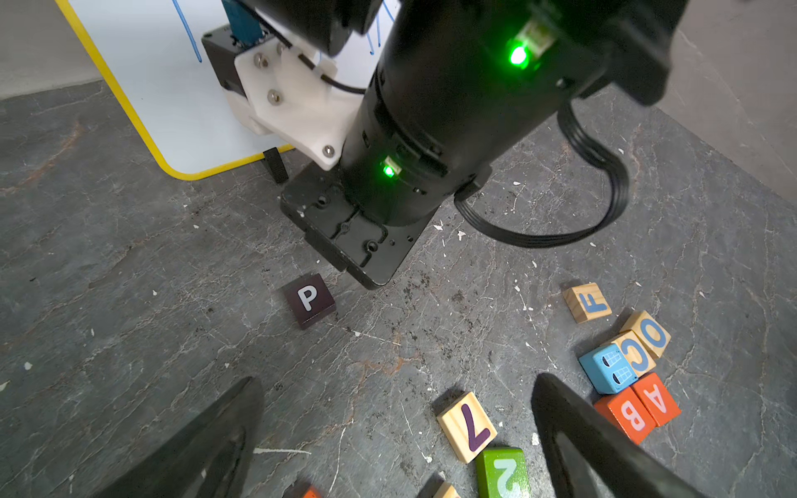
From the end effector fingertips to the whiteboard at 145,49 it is 26.3 centimetres.
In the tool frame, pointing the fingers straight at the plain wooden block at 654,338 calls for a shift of 23.3 centimetres to the right and 10.3 centimetres down.
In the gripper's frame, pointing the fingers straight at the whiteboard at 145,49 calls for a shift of 17.4 centimetres to the left and 11.0 centimetres up.
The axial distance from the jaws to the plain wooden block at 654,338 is 12.4 centimetres.
